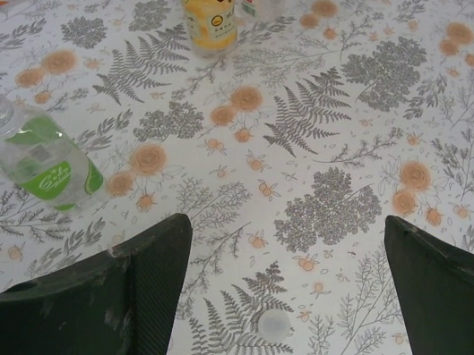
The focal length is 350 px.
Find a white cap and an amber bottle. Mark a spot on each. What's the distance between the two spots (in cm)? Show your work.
White cap: pixel (274, 325), depth ≈ 35.2 cm
Amber bottle: pixel (208, 6), depth ≈ 41.0 cm
Offset across the image ≈ 35.9 cm
Depth offset = 41.0 - 35.2 = 5.8 cm
Straight-line distance = sqrt(offset across the image^2 + depth offset^2) = sqrt(35.9^2 + 5.8^2) = 36.4 cm
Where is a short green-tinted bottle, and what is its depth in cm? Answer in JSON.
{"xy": [49, 169], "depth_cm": 29.8}
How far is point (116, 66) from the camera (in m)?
0.465
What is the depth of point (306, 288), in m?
0.370
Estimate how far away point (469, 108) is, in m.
0.493
